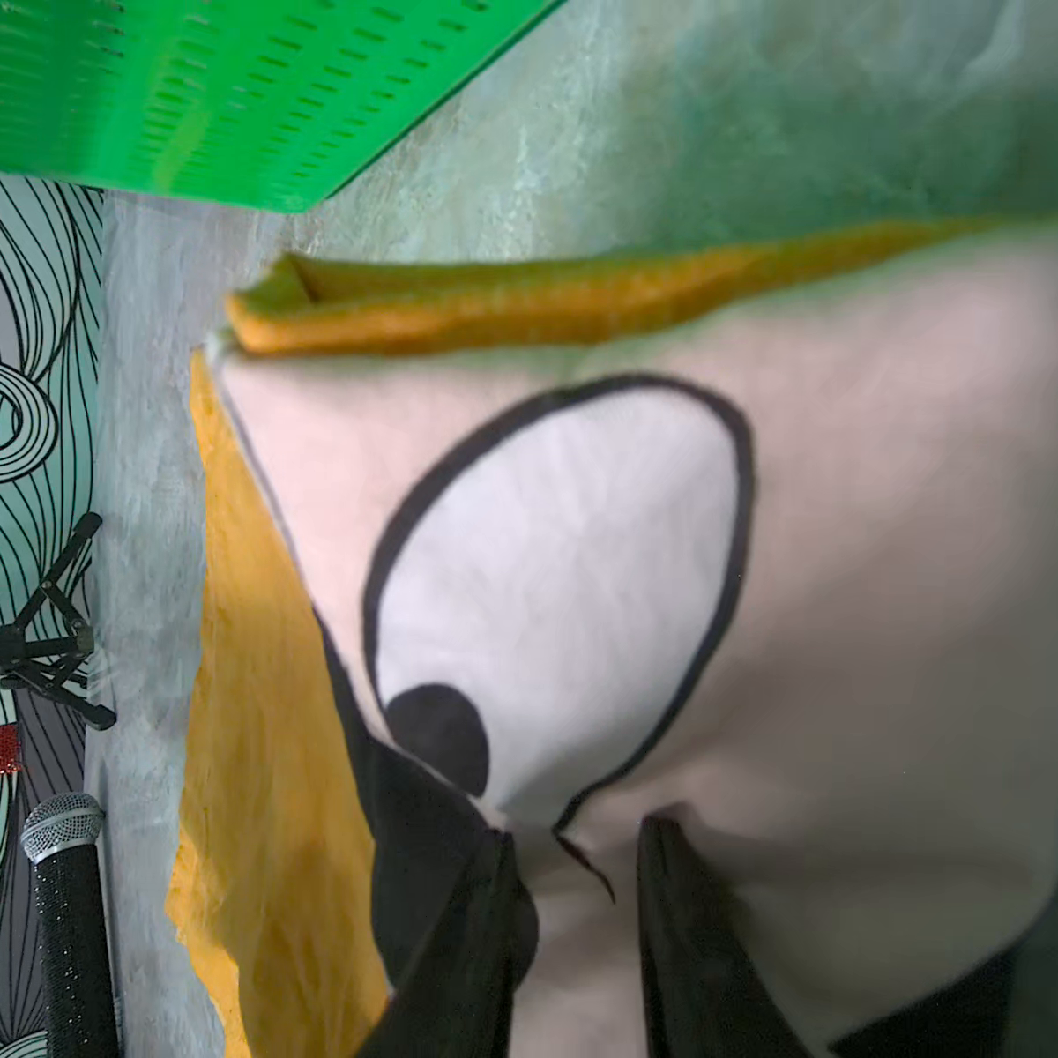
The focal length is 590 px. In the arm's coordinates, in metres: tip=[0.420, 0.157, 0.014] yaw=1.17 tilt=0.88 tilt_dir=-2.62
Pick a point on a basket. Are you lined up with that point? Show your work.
Basket: at (162, 93)
Going straight down, the gripper lands at: (558, 863)
Error right in the picture ≈ -0.089 m
Error up in the picture ≈ 0.141 m
Picture right, in the arm's axes = (cos(yaw), sin(yaw)) = (cos(1.17), sin(1.17)) = (0.390, 0.921)
Picture up, in the arm's axes = (-sin(yaw), cos(yaw)) = (-0.921, 0.390)
Move = error right × picture right + error up × picture up = -0.089 × (0.390, 0.921) + 0.141 × (-0.921, 0.390) = (-0.165, -0.027) m
Goal = tip + move = (0.420, 0.157) + (-0.165, -0.027) = (0.255, 0.130) m
Length of the move = √((-0.165)² + (-0.027)²) = 0.167 m
Lined up (within 0.02 m)? 0.167 ≥ 0.02, so no
